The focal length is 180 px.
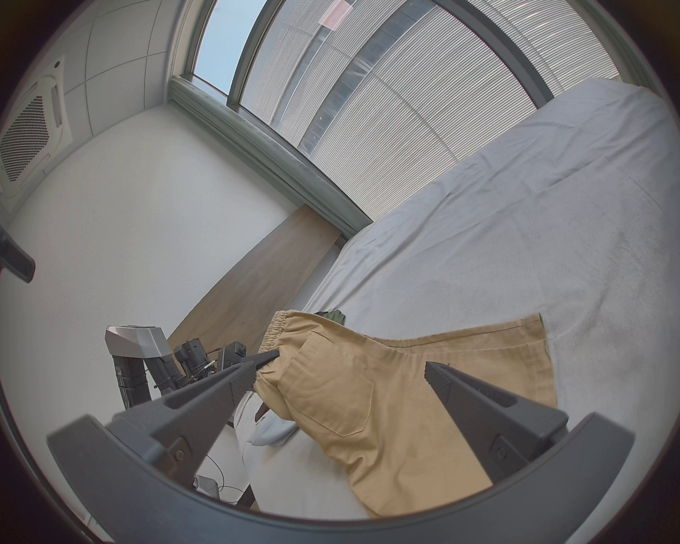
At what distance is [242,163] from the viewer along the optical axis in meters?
1.328

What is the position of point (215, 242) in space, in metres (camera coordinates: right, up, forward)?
(-0.795, 0.190, 1.027)

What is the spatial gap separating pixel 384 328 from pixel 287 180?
1318 mm

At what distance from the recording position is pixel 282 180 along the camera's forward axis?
1.322 metres

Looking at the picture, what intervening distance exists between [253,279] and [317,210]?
2.426ft

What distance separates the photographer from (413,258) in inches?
20.15

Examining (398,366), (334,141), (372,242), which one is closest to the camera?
(398,366)

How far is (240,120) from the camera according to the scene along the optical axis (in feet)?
3.463

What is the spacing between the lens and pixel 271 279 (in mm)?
1078

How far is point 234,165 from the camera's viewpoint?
1279 millimetres

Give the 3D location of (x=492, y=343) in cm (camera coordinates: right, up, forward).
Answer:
(19.3, -8.9, 17.9)

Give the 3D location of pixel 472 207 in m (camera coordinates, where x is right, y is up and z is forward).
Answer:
(0.368, 0.179, 0.422)

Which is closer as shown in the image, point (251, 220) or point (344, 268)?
point (344, 268)

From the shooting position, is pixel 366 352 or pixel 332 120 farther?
pixel 332 120

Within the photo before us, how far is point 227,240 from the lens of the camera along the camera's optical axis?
107.6cm

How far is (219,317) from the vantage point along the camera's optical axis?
855 millimetres

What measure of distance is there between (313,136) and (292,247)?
83.5 centimetres

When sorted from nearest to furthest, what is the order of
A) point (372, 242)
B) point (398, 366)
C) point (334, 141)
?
1. point (398, 366)
2. point (372, 242)
3. point (334, 141)

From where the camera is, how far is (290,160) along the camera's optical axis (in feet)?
3.861

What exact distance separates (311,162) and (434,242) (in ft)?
4.025

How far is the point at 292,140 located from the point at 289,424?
5.509ft

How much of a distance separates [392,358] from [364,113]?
127.4cm
